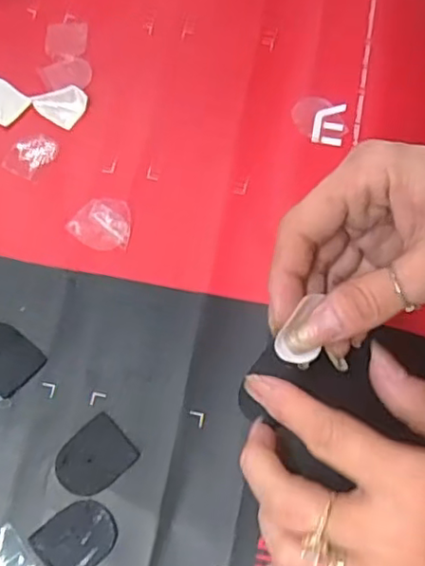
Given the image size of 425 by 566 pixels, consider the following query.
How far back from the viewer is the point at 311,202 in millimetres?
253

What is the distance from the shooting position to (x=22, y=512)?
26.8 cm

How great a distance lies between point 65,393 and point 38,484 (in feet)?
0.14

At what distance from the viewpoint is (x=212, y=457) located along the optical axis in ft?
0.93

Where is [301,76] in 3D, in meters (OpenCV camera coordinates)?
(0.049, -0.114, 0.360)

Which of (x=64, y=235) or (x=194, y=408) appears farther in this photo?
(x=64, y=235)

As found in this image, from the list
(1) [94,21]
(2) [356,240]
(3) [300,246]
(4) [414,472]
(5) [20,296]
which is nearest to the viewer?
(4) [414,472]

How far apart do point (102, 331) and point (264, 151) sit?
0.427 feet

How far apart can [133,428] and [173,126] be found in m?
0.17

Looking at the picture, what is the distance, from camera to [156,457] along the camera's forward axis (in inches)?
11.05

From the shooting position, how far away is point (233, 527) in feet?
0.89

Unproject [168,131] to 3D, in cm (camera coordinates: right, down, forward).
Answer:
(-2.4, -8.2, 34.6)

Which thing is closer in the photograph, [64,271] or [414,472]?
[414,472]

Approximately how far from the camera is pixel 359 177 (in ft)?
0.82

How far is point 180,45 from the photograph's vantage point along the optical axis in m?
0.37

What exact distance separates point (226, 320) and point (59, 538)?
124 millimetres

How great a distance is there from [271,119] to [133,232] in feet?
0.33

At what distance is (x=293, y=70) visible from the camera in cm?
36.1

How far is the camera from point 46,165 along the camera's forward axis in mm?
337

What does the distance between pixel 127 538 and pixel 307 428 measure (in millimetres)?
97

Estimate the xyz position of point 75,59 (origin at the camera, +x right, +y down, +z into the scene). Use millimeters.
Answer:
(-78, -126, 362)

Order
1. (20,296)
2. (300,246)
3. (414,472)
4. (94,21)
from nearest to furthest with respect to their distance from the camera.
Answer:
1. (414,472)
2. (300,246)
3. (20,296)
4. (94,21)

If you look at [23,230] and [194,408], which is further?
[23,230]
